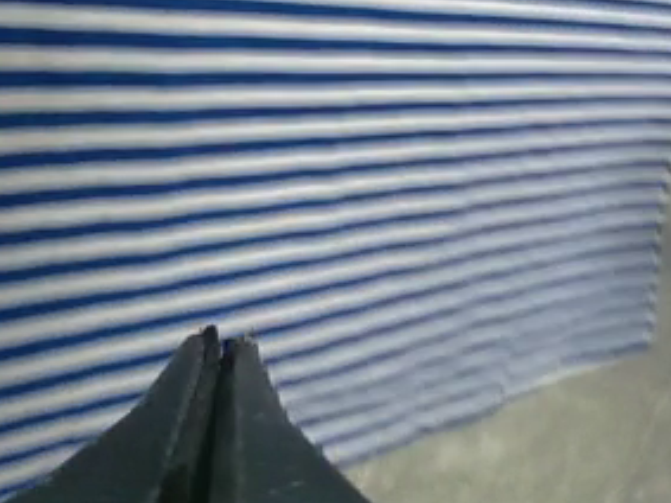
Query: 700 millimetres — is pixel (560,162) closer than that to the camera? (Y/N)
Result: Y.
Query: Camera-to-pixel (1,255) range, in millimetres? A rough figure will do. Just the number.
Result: 218
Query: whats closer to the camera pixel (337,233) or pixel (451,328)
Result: pixel (337,233)
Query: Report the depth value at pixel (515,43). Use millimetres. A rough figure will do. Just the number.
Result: 335
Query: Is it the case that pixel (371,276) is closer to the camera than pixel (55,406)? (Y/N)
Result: N.
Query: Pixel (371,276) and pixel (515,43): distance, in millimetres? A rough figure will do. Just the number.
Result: 99
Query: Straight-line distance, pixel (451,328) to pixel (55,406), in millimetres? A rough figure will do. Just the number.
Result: 168
